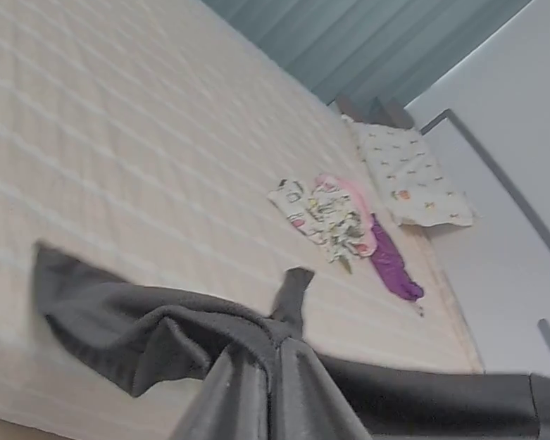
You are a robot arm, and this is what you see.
what depth is the spot at (543,167) at
[meters] 1.3 meters.
what depth is the spot at (119,255) at
[meters] 0.4 meters.
what depth is the spot at (65,100) at
[meters] 0.5 meters.
